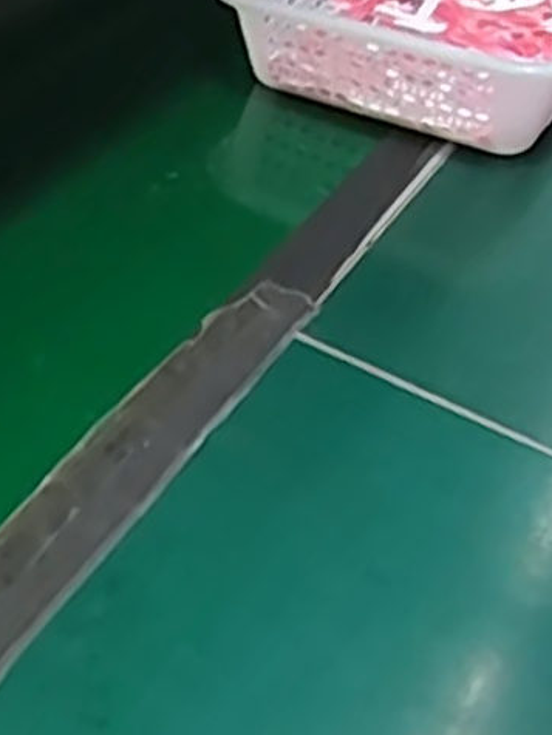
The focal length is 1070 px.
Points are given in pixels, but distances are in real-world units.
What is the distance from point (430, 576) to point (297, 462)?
0.269ft

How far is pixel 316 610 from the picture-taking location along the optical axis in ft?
1.506

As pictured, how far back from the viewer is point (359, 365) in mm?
554

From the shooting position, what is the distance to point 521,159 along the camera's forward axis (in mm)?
705

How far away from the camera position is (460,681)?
0.437 m

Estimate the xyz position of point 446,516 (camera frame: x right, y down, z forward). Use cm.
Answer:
(7.7, 6.7, 49.7)

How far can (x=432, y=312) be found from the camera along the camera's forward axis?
578 mm

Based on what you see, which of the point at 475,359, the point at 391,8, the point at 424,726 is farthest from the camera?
the point at 391,8

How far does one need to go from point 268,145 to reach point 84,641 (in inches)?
17.04

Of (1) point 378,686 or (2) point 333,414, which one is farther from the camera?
(2) point 333,414

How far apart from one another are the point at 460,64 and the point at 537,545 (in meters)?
0.316

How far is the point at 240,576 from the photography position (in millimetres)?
466

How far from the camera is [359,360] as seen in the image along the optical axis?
55.6 cm

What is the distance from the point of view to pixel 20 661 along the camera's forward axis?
16.83 inches

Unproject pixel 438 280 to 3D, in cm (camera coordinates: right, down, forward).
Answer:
(9.2, -5.0, 60.6)

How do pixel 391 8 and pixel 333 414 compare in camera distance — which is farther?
pixel 391 8

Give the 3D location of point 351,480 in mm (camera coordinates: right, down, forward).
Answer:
(35, 52, 509)

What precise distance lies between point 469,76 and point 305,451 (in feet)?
0.968

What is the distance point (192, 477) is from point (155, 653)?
0.087 metres

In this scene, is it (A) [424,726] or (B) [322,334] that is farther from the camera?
(B) [322,334]

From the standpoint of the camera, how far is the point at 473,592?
470 mm

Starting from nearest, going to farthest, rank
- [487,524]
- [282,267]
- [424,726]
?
[424,726]
[487,524]
[282,267]

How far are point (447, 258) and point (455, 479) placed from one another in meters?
0.157
